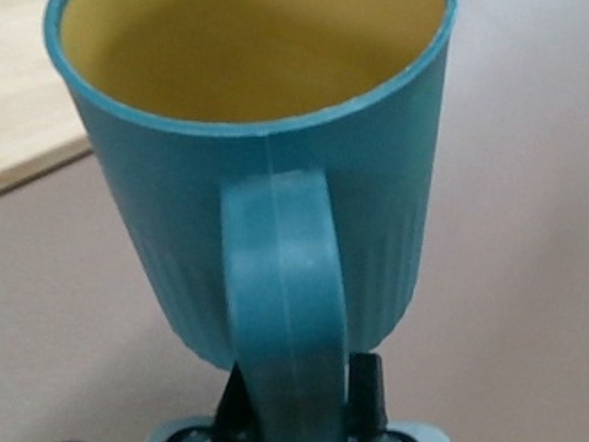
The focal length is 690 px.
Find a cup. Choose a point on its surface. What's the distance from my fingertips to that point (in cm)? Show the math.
Where the fingertips would meet: at (308, 391), depth ~ 16.4 cm
Cup: at (249, 45), depth ~ 17.7 cm
Ahead = object depth - fingertip depth = 17.7 - 16.4 = 1.3 cm
Right of the fingertips ~ -1.6 cm
Down from the fingertips ~ -8.4 cm
Total distance = sqrt(ahead**2 + right**2 + down**2) = sqrt(1.3**2 + (-1.6)**2 + (-8.4)**2) = 8.6 cm
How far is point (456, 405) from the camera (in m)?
0.34
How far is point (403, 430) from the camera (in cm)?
13.0
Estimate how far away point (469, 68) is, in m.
0.61
